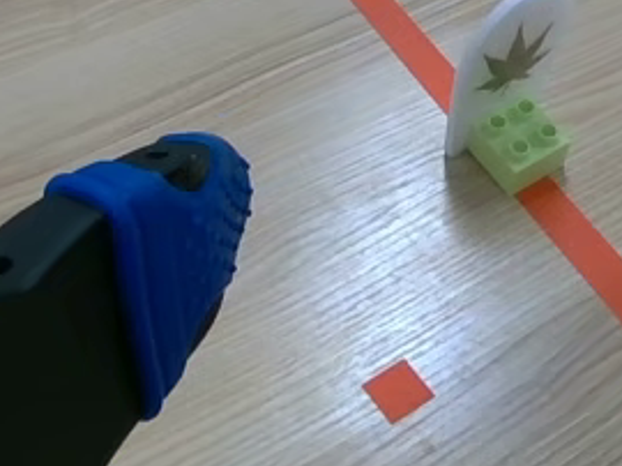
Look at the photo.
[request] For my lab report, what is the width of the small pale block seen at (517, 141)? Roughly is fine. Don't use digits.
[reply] Thirty-seven millimetres
